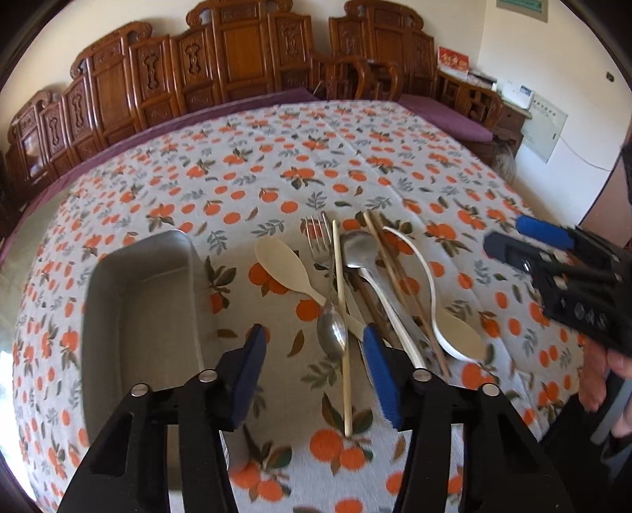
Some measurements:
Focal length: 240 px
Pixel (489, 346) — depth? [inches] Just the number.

7.2

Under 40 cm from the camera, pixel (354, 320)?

Yes

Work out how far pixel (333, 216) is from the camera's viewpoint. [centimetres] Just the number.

27.7

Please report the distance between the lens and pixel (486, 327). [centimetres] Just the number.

19.6

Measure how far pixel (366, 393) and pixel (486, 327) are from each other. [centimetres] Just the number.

14.0

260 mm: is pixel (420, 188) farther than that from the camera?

Yes

